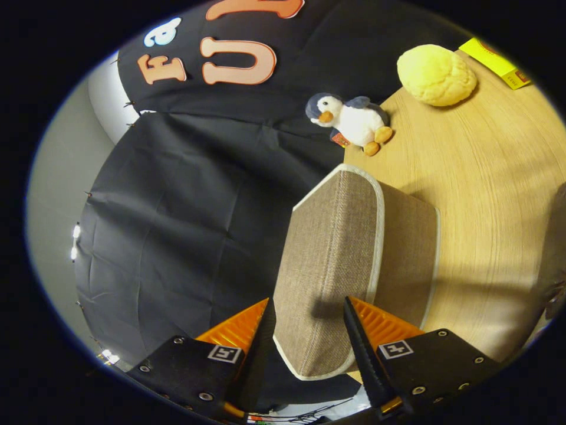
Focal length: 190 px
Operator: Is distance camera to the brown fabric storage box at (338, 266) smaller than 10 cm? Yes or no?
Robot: No.
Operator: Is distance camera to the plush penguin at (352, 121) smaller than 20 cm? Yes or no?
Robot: No.
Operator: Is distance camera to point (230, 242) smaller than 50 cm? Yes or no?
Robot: No.
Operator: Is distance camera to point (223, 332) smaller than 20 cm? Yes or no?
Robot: Yes.
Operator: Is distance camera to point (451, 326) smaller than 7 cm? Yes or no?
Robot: No.
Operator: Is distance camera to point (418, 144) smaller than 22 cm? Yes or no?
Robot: No.
